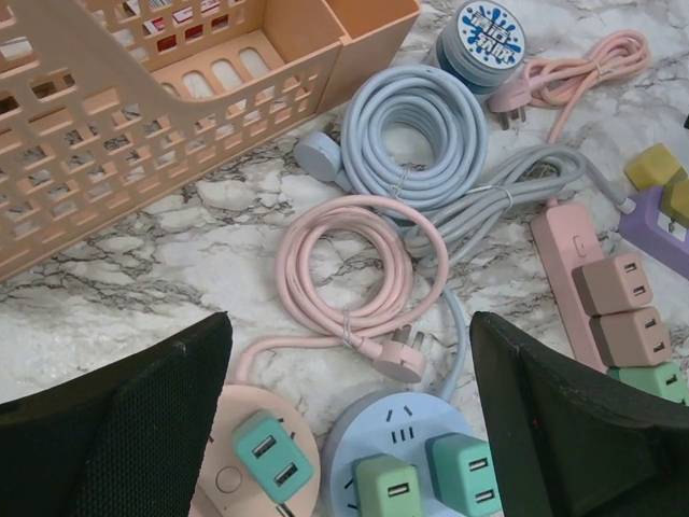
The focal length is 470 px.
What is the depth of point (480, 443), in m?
0.277
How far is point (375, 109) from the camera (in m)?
0.329
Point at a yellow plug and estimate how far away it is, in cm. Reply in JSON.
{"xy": [652, 169], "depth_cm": 44.0}
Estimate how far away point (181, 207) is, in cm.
32.0
